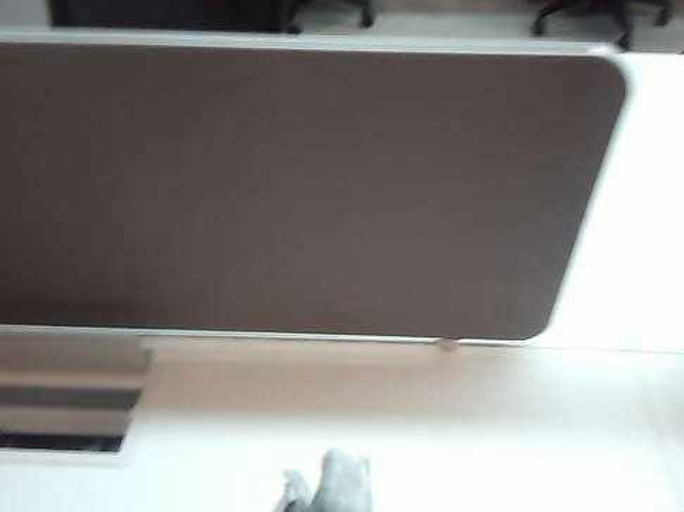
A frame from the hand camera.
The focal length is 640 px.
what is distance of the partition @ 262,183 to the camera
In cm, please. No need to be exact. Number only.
55
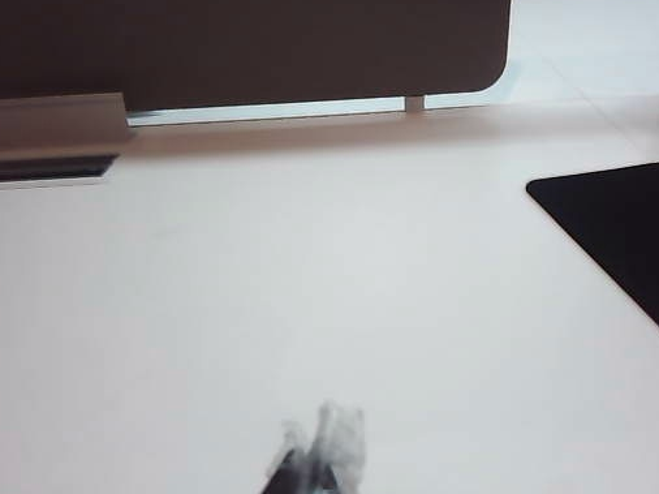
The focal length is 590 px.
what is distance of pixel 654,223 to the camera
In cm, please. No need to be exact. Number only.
43
